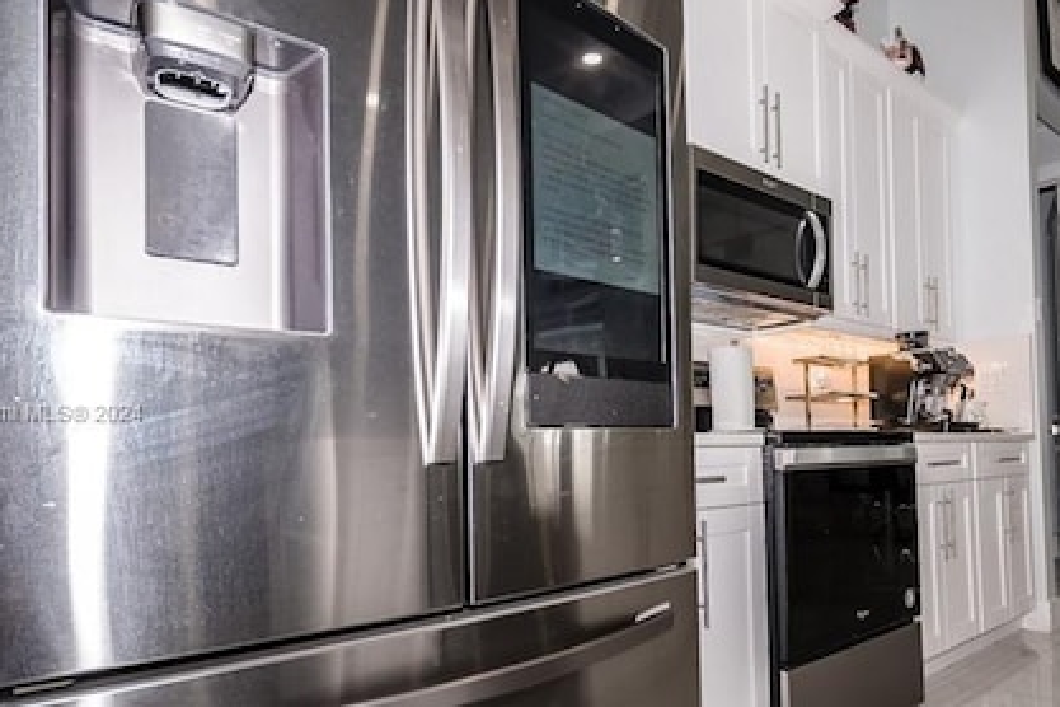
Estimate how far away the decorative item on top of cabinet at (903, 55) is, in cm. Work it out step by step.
Edge pixels: (890, 37), (924, 76)
Actual span ≈ 25.2 cm
Apparent span = sqrt((924 - 890)^2 + (76 - 37)^2) = 52 px
Focal length ≈ 690 px
Depth = focal length * actual span / apparent span = 690 * 25.2 / 52 = 334.4 cm
